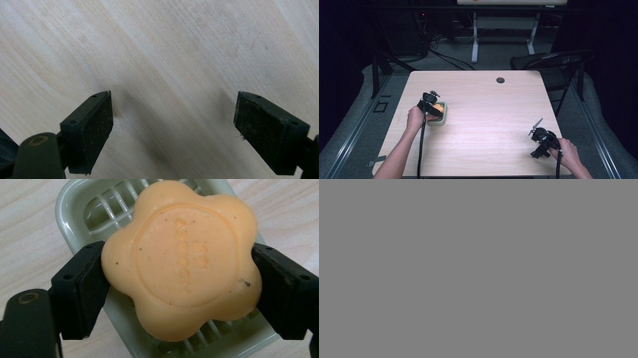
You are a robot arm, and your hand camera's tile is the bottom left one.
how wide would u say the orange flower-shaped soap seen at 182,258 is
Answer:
I'd put it at 6.1 centimetres.
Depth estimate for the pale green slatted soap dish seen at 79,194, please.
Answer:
Looks like 10.8 centimetres.
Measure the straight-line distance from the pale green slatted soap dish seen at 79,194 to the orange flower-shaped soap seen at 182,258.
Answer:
About 7.0 centimetres apart.
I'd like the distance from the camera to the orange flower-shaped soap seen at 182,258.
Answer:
I'd say 7.4 centimetres.
